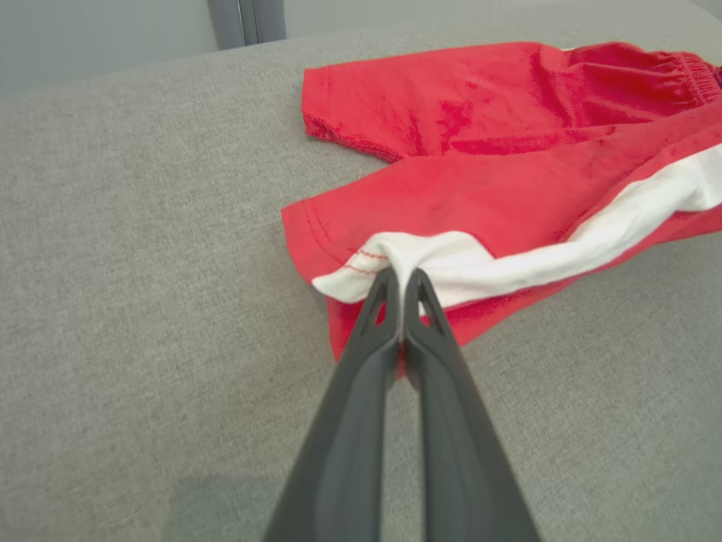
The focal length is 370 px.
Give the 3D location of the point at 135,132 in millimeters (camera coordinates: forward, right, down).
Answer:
(238, -143, -89)

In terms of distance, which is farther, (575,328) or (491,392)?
(575,328)

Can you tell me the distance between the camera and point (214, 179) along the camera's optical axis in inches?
9.01

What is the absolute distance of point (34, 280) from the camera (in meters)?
0.196

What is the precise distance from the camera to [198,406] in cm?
18.4

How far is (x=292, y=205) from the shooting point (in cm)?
22.2

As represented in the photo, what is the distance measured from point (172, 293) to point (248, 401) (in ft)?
0.228

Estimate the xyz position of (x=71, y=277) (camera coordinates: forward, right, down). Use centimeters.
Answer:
(19.8, -15.0, 0.3)

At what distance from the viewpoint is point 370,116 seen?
0.832 ft

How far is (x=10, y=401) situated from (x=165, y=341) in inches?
2.80

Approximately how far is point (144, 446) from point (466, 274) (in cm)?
16.6

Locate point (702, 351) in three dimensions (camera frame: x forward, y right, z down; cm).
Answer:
(23.7, 24.2, 5.8)

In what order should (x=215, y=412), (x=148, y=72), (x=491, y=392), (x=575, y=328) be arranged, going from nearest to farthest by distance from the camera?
(x=215, y=412), (x=491, y=392), (x=575, y=328), (x=148, y=72)

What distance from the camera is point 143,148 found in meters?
0.233

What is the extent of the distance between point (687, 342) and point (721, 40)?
0.483 meters

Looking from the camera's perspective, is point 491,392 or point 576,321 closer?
point 491,392

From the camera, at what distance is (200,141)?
23.9 centimetres

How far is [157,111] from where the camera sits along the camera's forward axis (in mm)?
248

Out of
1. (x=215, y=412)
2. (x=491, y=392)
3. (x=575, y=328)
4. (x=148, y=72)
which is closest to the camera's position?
(x=215, y=412)

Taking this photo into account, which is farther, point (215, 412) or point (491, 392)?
point (491, 392)

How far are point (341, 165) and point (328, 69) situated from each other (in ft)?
0.252

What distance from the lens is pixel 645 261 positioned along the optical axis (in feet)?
0.821
